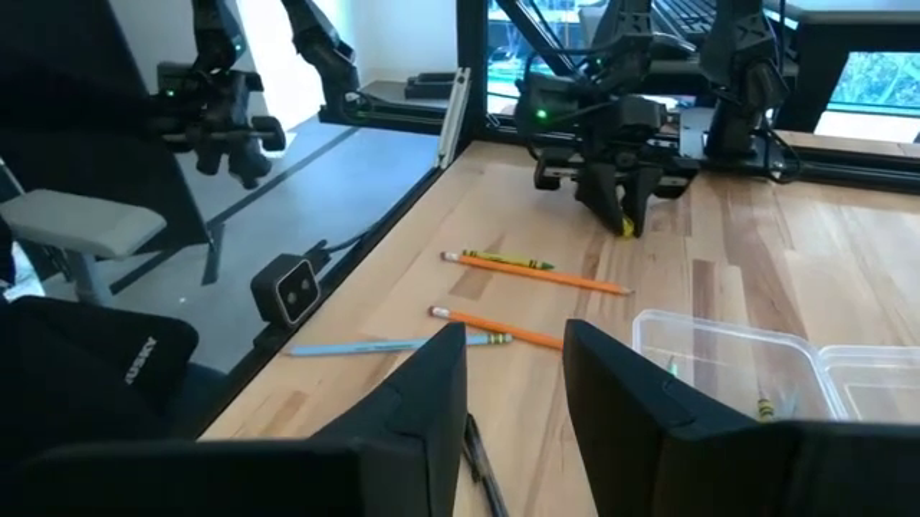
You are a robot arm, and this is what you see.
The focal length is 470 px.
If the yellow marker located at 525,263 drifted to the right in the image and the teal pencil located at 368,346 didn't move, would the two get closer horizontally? no
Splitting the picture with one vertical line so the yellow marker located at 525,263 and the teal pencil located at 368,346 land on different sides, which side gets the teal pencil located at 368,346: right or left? left
